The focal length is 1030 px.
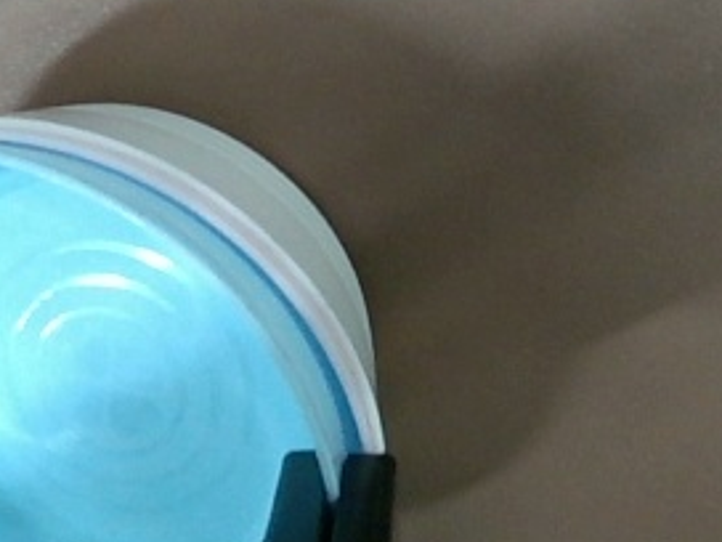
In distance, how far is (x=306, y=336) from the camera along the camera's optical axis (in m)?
0.166

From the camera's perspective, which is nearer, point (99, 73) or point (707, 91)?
point (707, 91)

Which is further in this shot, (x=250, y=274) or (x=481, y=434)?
(x=481, y=434)

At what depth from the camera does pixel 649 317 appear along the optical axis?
0.202m

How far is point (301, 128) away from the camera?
0.199 m

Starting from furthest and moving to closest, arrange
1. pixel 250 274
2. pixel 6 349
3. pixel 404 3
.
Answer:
pixel 6 349 → pixel 404 3 → pixel 250 274

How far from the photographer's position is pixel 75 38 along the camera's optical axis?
200 millimetres

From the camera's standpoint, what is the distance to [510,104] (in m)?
0.188

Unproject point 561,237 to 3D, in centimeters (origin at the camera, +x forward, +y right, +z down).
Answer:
(19.8, 3.9, -0.7)

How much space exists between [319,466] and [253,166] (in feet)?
0.198

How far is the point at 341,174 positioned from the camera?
202 millimetres

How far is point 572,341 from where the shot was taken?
0.207m

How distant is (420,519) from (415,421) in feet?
0.073

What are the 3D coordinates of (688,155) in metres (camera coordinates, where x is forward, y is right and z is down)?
(0.186, 0.060, -0.021)

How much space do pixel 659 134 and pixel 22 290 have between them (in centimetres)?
12.5

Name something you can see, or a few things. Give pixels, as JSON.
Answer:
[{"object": "pale outer bowl wall", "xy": [250, 179]}]

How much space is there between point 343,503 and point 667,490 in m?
0.096

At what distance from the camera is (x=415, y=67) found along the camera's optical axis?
18.9cm
